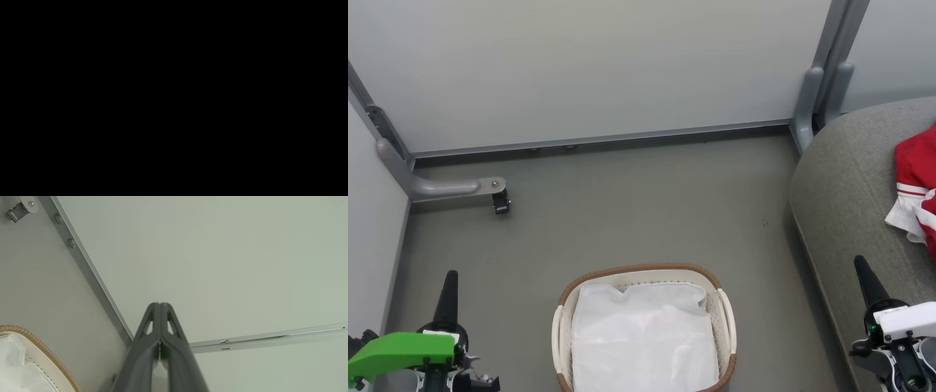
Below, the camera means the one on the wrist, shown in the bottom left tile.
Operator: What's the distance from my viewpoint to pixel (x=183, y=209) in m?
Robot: 0.594 m
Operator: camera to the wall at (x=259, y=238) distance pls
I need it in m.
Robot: 0.626 m
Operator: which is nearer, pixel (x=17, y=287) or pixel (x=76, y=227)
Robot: Pixel (x=17, y=287)
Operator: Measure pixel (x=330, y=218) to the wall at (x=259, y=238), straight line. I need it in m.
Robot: 0.183 m
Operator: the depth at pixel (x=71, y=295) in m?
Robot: 0.677 m
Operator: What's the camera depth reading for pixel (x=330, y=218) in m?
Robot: 0.575 m
